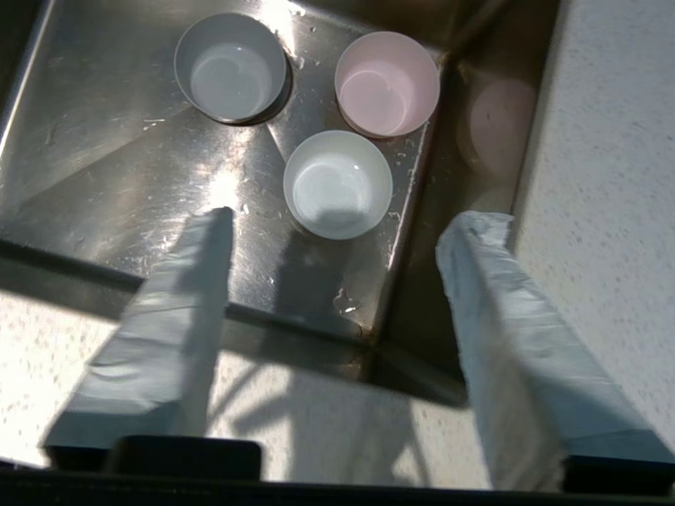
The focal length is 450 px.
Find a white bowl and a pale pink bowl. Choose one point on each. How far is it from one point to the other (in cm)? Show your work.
White bowl: at (337, 181), depth ≈ 55.3 cm
Pale pink bowl: at (387, 72), depth ≈ 56.9 cm
Difference in the image plane ≈ 15.5 cm
Depth difference = 56.9 - 55.3 = 1.6 cm
Distance = sqrt(difference in the image plane^2 + depth difference^2) = sqrt(15.5^2 + 1.6^2) = 15.6 cm
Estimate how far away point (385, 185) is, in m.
0.539
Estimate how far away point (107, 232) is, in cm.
52.5
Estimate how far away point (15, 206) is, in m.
0.522
